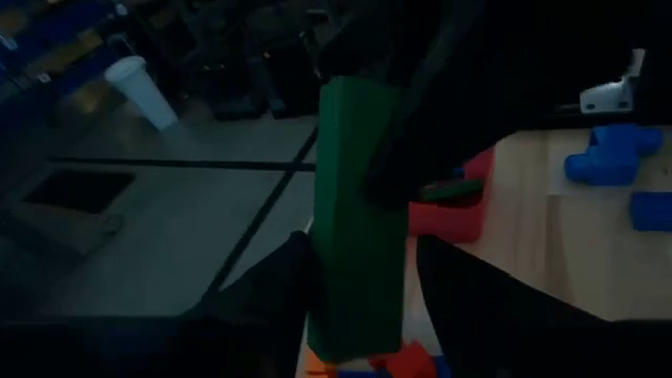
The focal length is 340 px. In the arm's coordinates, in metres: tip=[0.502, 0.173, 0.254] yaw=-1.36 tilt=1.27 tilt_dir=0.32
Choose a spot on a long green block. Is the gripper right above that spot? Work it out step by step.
Long green block: pixel (358, 232)
Where the gripper would land: (369, 251)
Gap right in the image ≈ 0.001 m
Gap up in the image ≈ -0.006 m, ignoring height (the point only appears above the landing spot because of the viewpoint)
Image right, in the arm's axes = (cos(yaw), sin(yaw)) = (cos(-1.36), sin(-1.36)) = (0.209, -0.978)
Image up, in the arm's axes = (-sin(yaw), cos(yaw)) = (0.978, 0.209)
Move = gap right × image right + gap up × image up = 0.001 × (0.209, -0.978) + (-0.006) × (0.978, 0.209) = (-0.006, -0.002) m
Goal = tip + move = (0.502, 0.173) + (-0.006, -0.002) = (0.496, 0.171) m
Distance to move = √((-0.006)² + (-0.002)²) = 0.006 m
Lined up (within 0.02 m)? 0.006 < 0.02, so yes
